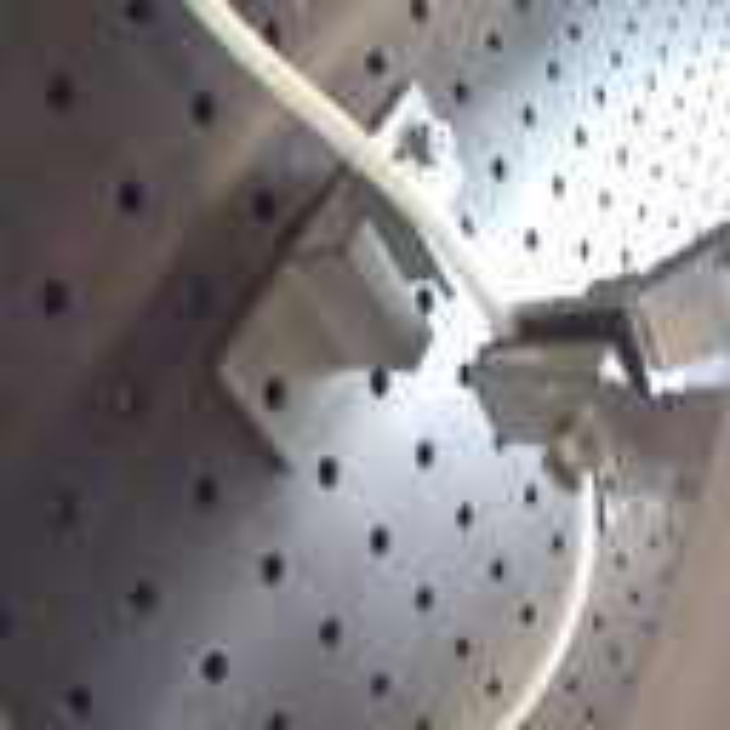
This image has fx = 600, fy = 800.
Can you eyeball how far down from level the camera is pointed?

approx. 54 deg

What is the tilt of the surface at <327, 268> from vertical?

approx. 2 deg

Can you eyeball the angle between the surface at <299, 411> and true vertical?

approx. 88 deg

